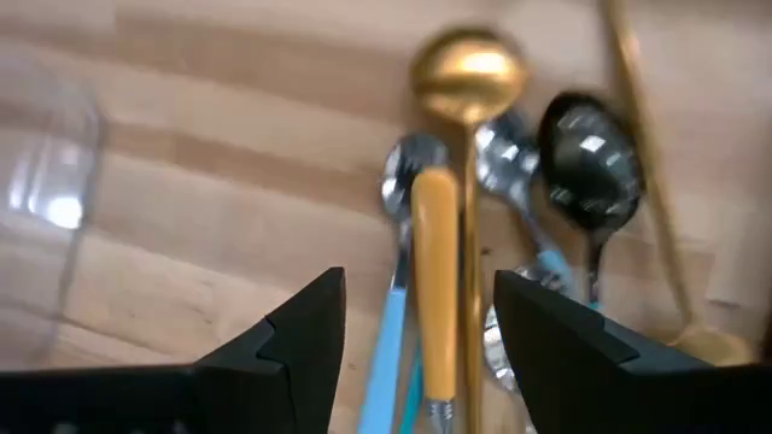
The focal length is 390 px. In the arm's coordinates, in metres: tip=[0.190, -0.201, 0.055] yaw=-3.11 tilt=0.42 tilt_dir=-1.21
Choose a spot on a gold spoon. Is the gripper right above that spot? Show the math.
Gold spoon: at (468, 72)
Where the gripper would land: (438, 263)
Gap right in the picture ≈ 0.014 m
Gap up in the picture ≈ 0.083 m
Picture right, in the arm's axes = (cos(yaw), sin(yaw)) = (cos(-3.11), sin(-3.11)) = (-1.000, -0.032)
Picture up, in the arm's axes = (-sin(yaw), cos(yaw)) = (0.032, -1.000)
Move = gap right × picture right + gap up × picture up = 0.014 × (-1.000, -0.032) + 0.083 × (0.032, -1.000) = (-0.011, -0.083) m
New position = tip + move = (0.190, -0.201) + (-0.011, -0.083) = (0.179, -0.284) m
Length of the move = √((-0.011)² + (-0.083)²) = 0.084 m
Lined up (within 0.02 m)? 0.084 ≥ 0.02, so no
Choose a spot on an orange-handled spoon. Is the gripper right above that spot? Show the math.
Orange-handled spoon: at (431, 241)
Where the gripper would land: (438, 263)
Gap right in the picture ≈ -0.003 m
Gap up in the picture ≈ 0.009 m
Picture right, in the arm's axes = (cos(yaw), sin(yaw)) = (cos(-3.11), sin(-3.11)) = (-1.000, -0.032)
Picture up, in the arm's axes = (-sin(yaw), cos(yaw)) = (0.032, -1.000)
Move = gap right × picture right + gap up × picture up = -0.003 × (-1.000, -0.032) + 0.009 × (0.032, -1.000) = (0.003, -0.009) m
New position = tip + move = (0.190, -0.201) + (0.003, -0.009) = (0.193, -0.210) m
Length of the move = √(0.003² + (-0.009)²) = 0.009 m
Lined up (within 0.02 m)? 0.009 < 0.02, so yes
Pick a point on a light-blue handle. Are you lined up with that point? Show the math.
Light-blue handle: at (389, 350)
Where the gripper would land: (438, 263)
Gap right in the picture ≈ -0.021 m
Gap up in the picture ≈ -0.040 m
Picture right, in the arm's axes = (cos(yaw), sin(yaw)) = (cos(-3.11), sin(-3.11)) = (-1.000, -0.032)
Picture up, in the arm's axes = (-sin(yaw), cos(yaw)) = (0.032, -1.000)
Move = gap right × picture right + gap up × picture up = -0.021 × (-1.000, -0.032) + (-0.040) × (0.032, -1.000) = (0.020, 0.041) m
New position = tip + move = (0.190, -0.201) + (0.020, 0.041) = (0.210, -0.160) m
Length of the move = √(0.020² + 0.041²) = 0.046 m
Lined up (within 0.02 m)? 0.046 ≥ 0.02, so no
